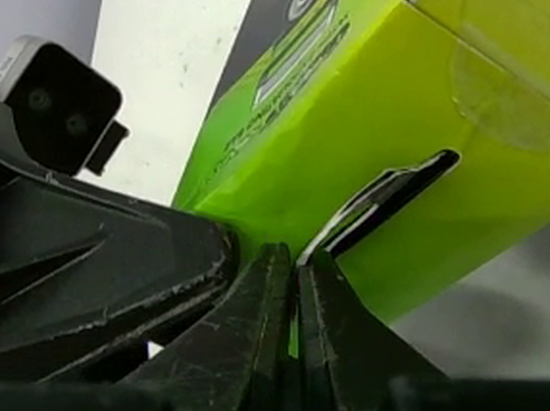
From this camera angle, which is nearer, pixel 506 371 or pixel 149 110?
pixel 506 371

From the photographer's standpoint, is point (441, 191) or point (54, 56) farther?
point (54, 56)

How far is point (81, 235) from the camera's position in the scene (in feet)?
0.584

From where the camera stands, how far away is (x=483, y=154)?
0.459ft

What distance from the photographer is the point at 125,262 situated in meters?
0.167

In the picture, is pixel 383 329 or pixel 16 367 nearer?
pixel 383 329

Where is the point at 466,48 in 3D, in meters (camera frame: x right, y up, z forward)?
(0.032, 0.026, 0.125)

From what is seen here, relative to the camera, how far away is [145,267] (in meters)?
0.163

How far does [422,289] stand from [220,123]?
65 mm

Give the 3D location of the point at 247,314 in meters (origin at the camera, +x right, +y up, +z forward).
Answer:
(-0.004, -0.015, 0.107)

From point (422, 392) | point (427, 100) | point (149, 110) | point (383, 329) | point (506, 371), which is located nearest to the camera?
point (422, 392)

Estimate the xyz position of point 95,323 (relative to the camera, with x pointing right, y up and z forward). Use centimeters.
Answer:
(-3.7, -2.5, 16.1)

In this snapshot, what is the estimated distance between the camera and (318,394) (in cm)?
8.1

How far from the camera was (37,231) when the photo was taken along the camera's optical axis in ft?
0.616

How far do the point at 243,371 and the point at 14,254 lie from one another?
12.0cm

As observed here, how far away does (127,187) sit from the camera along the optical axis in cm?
54.0

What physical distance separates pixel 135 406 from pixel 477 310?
0.232m

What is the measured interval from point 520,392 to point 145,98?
0.513m

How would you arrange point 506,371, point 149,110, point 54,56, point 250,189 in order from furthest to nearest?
point 149,110, point 54,56, point 506,371, point 250,189

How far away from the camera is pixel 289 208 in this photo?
0.517 feet

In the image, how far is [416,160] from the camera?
143mm

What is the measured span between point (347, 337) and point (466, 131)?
0.056 m

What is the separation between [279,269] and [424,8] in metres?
0.050
